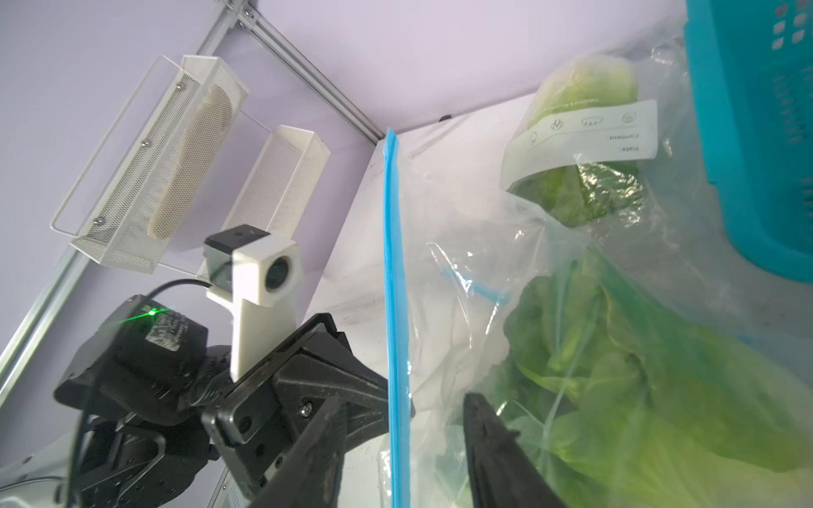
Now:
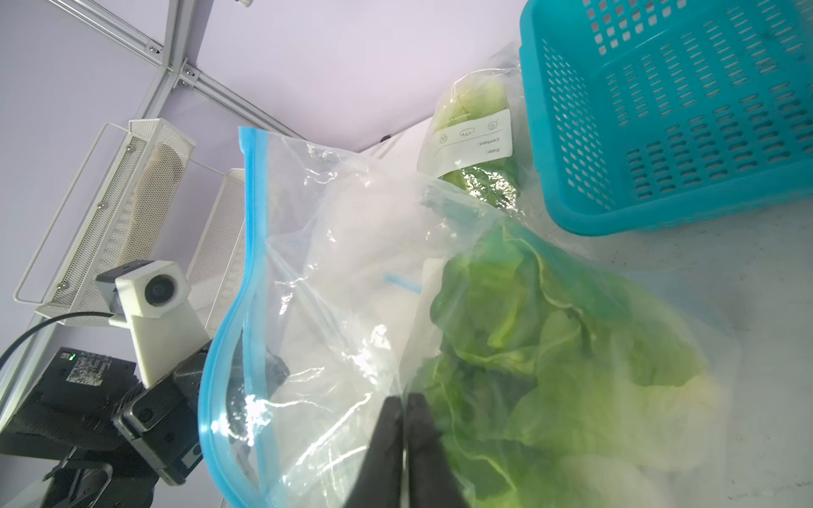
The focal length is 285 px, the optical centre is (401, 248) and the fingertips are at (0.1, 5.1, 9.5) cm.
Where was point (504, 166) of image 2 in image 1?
[642, 169]
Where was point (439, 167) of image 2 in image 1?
[549, 158]
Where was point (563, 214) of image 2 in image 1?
[754, 242]
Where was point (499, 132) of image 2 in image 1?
[639, 127]
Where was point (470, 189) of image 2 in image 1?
[585, 190]
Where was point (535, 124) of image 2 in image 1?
[710, 125]
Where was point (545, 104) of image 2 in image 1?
[730, 103]
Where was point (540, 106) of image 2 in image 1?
[723, 105]
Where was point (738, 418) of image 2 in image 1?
out of view
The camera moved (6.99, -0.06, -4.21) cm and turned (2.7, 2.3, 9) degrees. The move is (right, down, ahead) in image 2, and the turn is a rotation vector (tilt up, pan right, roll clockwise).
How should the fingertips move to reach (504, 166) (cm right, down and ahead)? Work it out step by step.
Same point in image 1: (642, 169)
Lens distortion: small
Corrected for the turn = (642, 169) rotated by (-2.7, -2.3, -9) degrees = (606, 151)
Parallax in x = 606 − 504 = 102 px
Pixels from centre = 606 − 401 = 205 px
Depth = (focal length × move right − pixels from centre × move ahead) / parallax = (285 × 6.99 − 205 × (-4.21)) / 102 = (1992.15 − (-863.05)) / 102 = 2855.2 / 102 = 28.0 cm
Right of the camera ≈ 10.1 cm
Down from the camera ≈ -7.5 cm
From the fingertips = (right, down, depth) − fingertips = (10.1, -7.5, 28.0) − (0.1, 5.1, 9.5) = (10.0, -12.6, 18.5) cm
Would closing now pinch that exact spot? no
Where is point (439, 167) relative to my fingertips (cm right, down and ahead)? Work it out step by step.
Same point in image 1: (549, 158)
Lens distortion: small
Corrected for the turn = (549, 158) rotated by (-2.7, -2.3, -9) degrees = (519, 154)
Parallax in x = 519 − 439 = 80 px
Pixels from centre = 519 − 401 = 118 px
Depth = (focal length × move right − pixels from centre × move ahead) / parallax = (285 × 6.99 − 118 × (-4.21)) / 80 = (1992.15 − (-496.78)) / 80 = 2488.93 / 80 = 31.1 cm
Right of the camera ≈ 4.2 cm
Down from the camera ≈ -8.3 cm
From the fingertips = (right, down, depth) − fingertips = (4.2, -8.3, 31.1) − (0.1, 5.1, 9.5) = (4.1, -13.4, 21.6) cm
Would closing now pinch that exact spot? no
